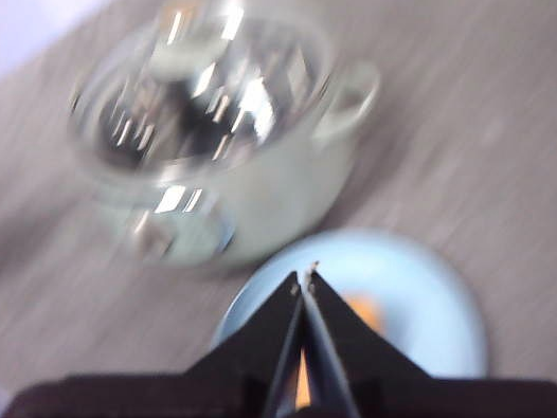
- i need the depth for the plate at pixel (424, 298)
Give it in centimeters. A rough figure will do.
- About 39 cm.
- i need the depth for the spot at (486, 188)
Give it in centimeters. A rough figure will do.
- About 45 cm.
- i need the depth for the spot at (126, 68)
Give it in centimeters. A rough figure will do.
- About 46 cm.
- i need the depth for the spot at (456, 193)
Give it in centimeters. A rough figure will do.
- About 45 cm.
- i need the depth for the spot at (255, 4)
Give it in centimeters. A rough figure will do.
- About 46 cm.
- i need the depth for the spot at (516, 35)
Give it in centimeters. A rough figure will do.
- About 59 cm.
